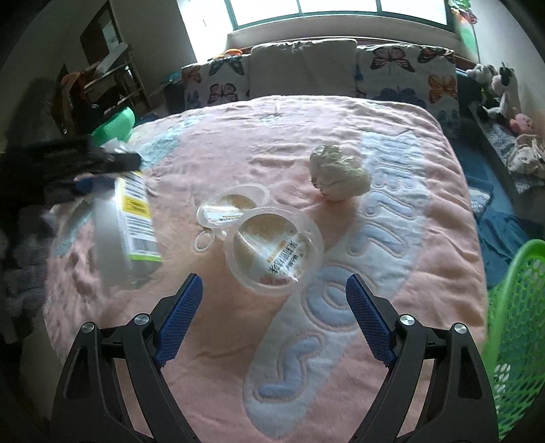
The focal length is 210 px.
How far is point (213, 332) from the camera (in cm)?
14.7
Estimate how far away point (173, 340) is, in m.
0.072
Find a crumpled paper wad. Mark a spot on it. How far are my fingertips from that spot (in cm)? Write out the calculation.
Where the fingertips would meet: pixel (275, 277), depth ≈ 12.9 cm
Crumpled paper wad: pixel (338, 175), depth ≈ 17.0 cm
Forward = object depth - fingertip depth = 17.0 - 12.9 = 4.1 cm
Right of the fingertips ≈ 5.4 cm
Down from the fingertips ≈ -7.4 cm
Distance = √(forward² + right² + down²) = √(4.1² + 5.4² + (-7.4)²) = 10.0 cm
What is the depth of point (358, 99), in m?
0.367
